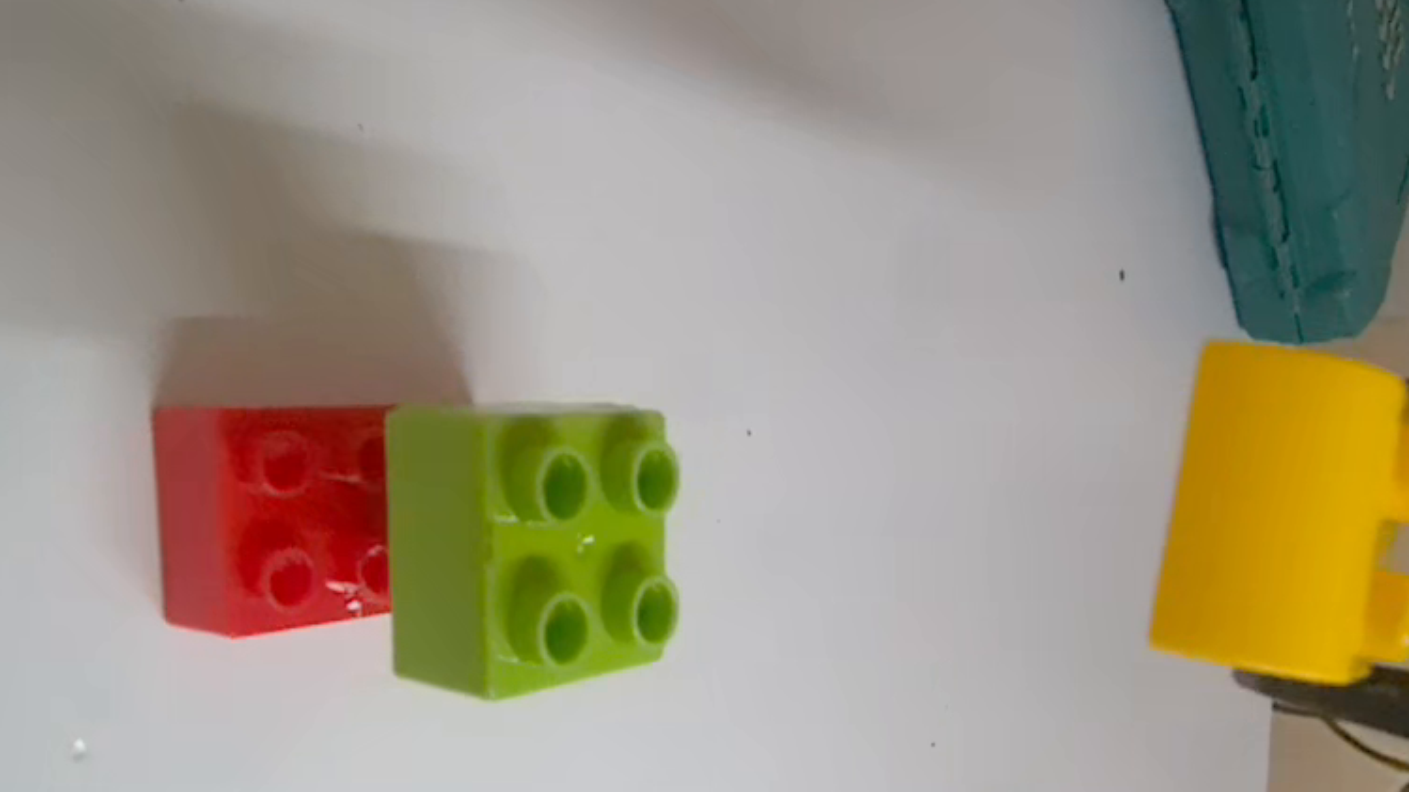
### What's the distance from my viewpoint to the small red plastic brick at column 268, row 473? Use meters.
0.187 meters

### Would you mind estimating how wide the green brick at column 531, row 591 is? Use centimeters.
3.6 centimeters

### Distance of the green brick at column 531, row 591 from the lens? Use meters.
0.153 meters

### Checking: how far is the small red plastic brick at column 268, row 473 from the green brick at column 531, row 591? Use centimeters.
5.8 centimeters

